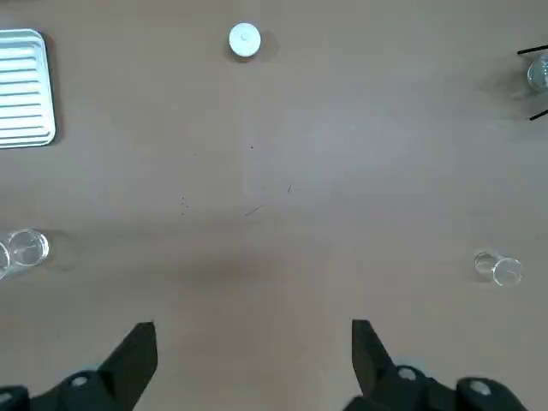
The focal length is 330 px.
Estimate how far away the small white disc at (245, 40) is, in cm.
53.0
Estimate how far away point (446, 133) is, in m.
0.586
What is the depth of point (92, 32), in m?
0.577
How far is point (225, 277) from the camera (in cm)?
61.6
